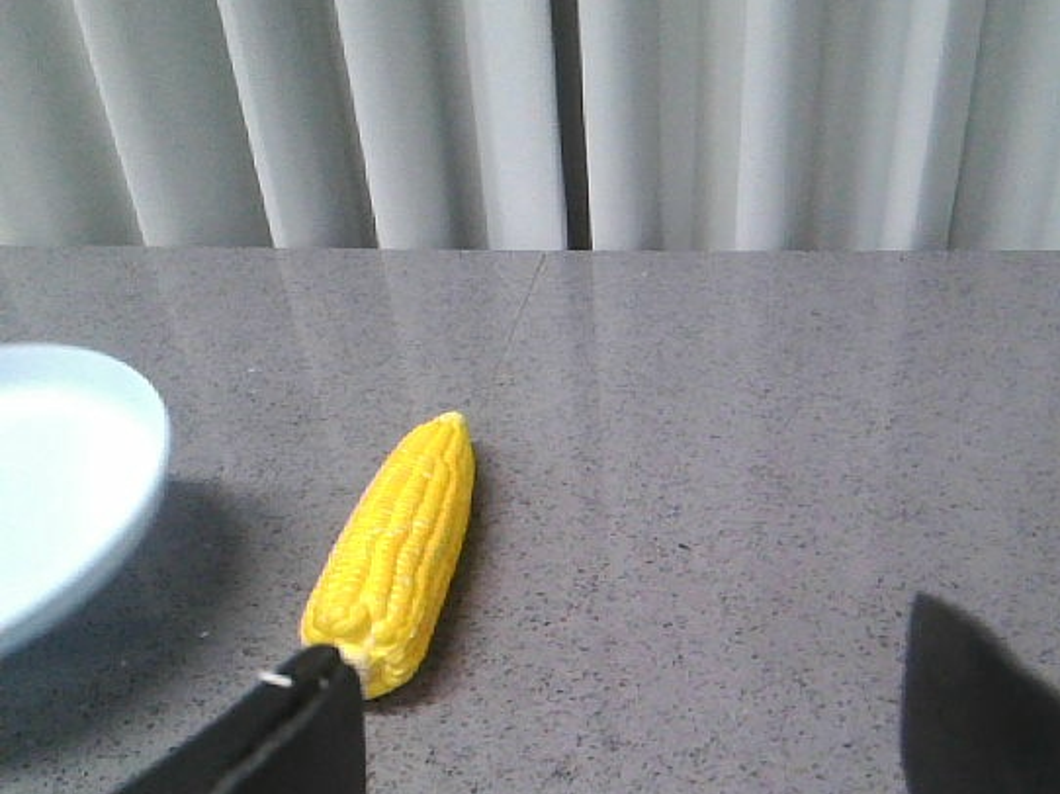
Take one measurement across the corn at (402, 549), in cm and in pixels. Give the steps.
Actual span ≈ 4.8 cm
Endpoints: (347, 524), (453, 574)
Apparent span = sqrt((453 - 347)^2 + (574 - 524)^2) = 117 px
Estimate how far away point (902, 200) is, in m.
0.710
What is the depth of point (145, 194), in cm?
76.5
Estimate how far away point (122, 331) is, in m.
0.656
